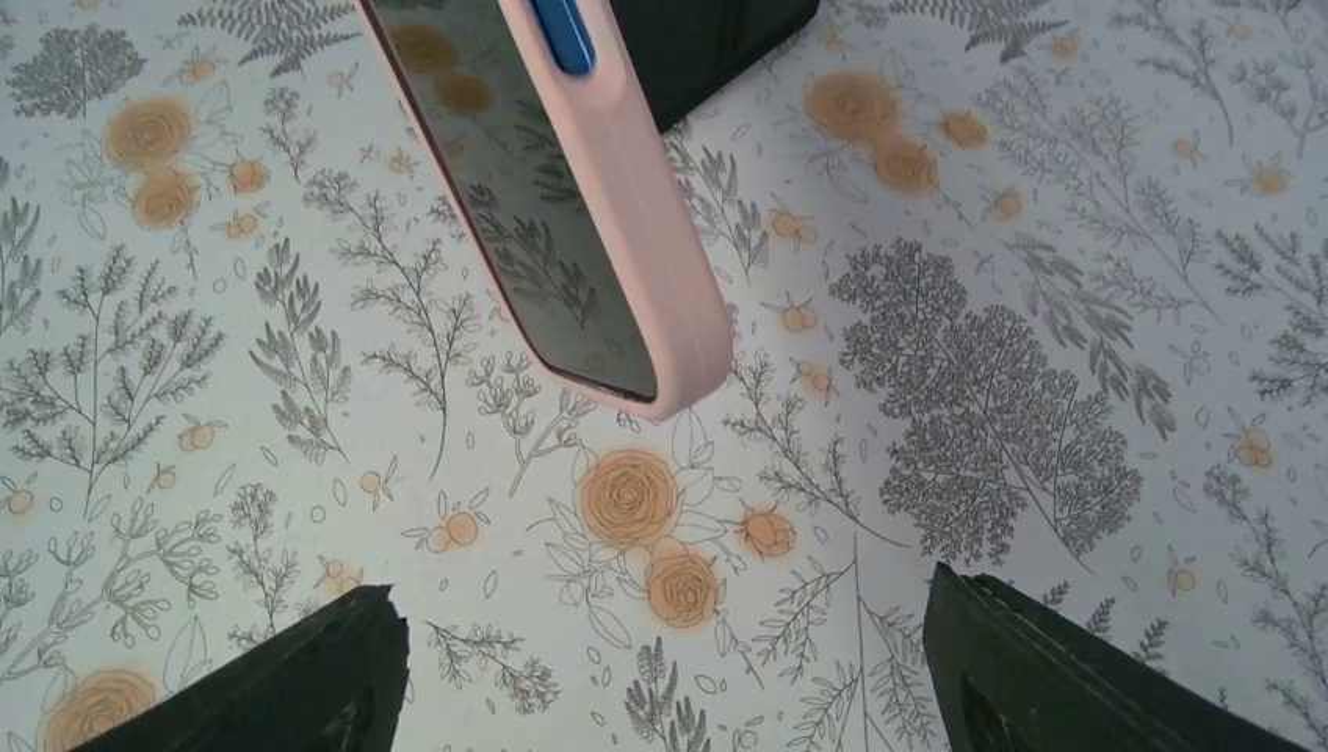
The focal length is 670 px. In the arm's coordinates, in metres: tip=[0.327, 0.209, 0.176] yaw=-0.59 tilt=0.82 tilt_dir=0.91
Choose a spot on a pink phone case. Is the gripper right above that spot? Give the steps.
Pink phone case: pixel (597, 108)
Spot straight below the gripper: (653, 636)
Error right in the picture ≈ -0.011 m
Error up in the picture ≈ 0.050 m
Picture right, in the arm's axes = (cos(yaw), sin(yaw)) = (cos(-0.59), sin(-0.59)) = (0.831, -0.556)
Picture up, in the arm's axes = (-sin(yaw), cos(yaw)) = (0.556, 0.831)
Move = error right * picture right + error up * picture up = -0.011 * (0.831, -0.556) + 0.050 * (0.556, 0.831) = (0.019, 0.048) m
Goal = tip + move = (0.327, 0.209) + (0.019, 0.048) = (0.346, 0.257) m
Distance to move = sqrt(0.019^2 + 0.048^2) = 0.052 m
Lined up (within 0.02 m)? 0.052 >= 0.02, so no
